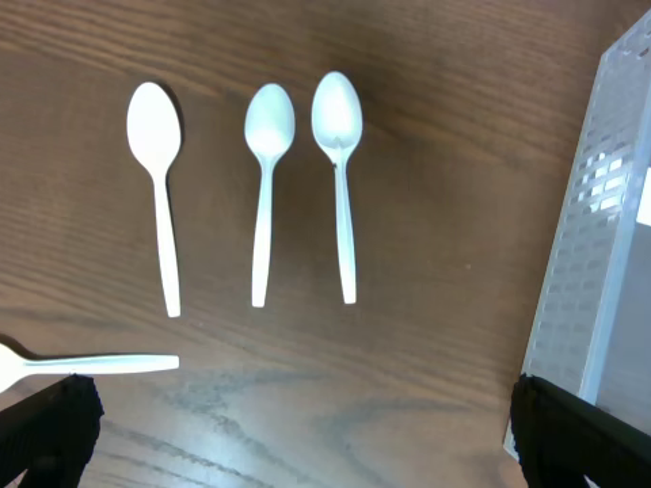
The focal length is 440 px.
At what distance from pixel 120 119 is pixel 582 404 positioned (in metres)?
0.34

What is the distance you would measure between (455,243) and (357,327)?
0.10 meters

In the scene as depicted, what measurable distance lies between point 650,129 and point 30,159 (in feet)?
1.35

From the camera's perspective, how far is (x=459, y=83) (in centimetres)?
35.1

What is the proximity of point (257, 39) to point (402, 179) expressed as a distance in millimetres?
157

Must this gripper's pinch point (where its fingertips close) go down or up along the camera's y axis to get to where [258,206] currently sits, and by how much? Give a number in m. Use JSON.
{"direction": "up", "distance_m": 0.061}

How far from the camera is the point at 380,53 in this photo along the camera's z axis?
1.143 ft

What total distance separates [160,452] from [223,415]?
1.92 inches

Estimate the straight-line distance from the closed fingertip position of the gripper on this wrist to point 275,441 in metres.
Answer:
0.23

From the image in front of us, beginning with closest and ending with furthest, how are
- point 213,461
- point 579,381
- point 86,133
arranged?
point 579,381 < point 213,461 < point 86,133

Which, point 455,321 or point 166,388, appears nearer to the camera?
point 166,388

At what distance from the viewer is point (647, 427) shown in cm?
32.6

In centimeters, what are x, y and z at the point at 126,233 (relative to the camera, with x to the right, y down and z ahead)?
(-14.4, -0.7, 31.2)

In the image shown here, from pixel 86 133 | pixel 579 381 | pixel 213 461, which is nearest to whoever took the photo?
pixel 579 381

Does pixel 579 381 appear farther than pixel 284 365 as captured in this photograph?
No

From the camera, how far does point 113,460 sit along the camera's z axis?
0.29 m

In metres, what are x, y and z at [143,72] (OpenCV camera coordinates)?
(-0.140, -0.132, 0.329)

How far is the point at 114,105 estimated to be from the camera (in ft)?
1.06

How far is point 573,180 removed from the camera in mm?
341

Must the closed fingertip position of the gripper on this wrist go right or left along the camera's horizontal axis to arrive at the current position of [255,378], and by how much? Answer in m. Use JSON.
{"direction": "left", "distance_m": 0.043}

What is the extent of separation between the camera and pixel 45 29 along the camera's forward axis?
1.072ft

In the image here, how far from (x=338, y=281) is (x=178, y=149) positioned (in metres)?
0.15

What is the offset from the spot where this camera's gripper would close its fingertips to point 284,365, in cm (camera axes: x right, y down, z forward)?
(-2.3, 5.2, 21.5)

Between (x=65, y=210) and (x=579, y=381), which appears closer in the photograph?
(x=579, y=381)

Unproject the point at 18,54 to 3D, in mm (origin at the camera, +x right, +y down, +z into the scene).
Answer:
(-236, -145, 322)

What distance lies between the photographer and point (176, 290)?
30.9cm

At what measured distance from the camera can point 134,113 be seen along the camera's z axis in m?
0.32
